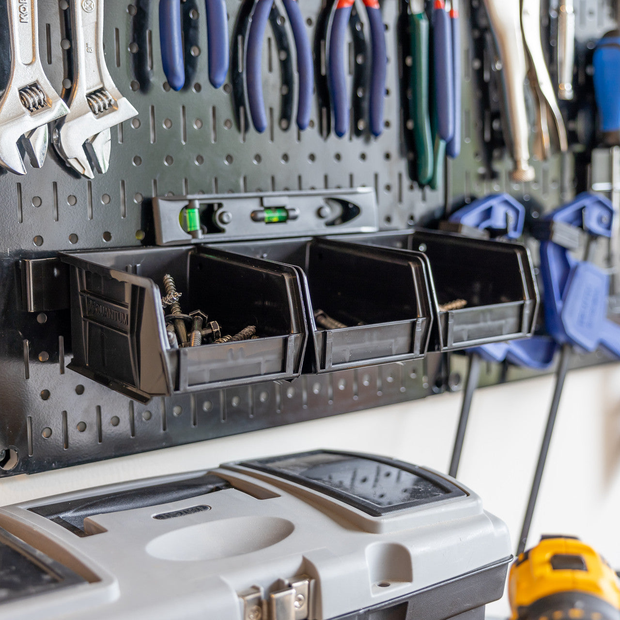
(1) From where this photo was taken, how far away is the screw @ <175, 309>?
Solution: Approximately 32.0 in.
